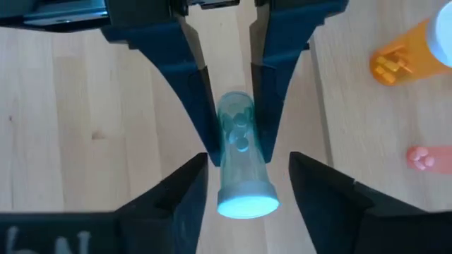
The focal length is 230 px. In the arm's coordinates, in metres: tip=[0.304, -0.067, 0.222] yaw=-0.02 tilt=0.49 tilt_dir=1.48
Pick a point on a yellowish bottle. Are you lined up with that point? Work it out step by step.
Yellowish bottle: at (414, 58)
Going straight down, the gripper lands at: (246, 165)
Error right in the image ≈ 0.134 m
Error up in the image ≈ 0.077 m
Image right, in the arm's axes = (cos(yaw), sin(yaw)) = (cos(-0.02), sin(-0.02)) = (1.000, -0.020)
Image up, in the arm's axes = (-sin(yaw), cos(yaw)) = (0.020, 1.000)
Move = error right × image right + error up × image up = 0.134 × (1.000, -0.020) + 0.077 × (0.020, 1.000) = (0.136, 0.074) m
Target = tip + move = (0.304, -0.067) + (0.136, 0.074) = (0.440, 0.007) m
Length of the move = √(0.136² + 0.074²) = 0.155 m
Lined up (within 0.02 m)? 0.155 ≥ 0.02, so no
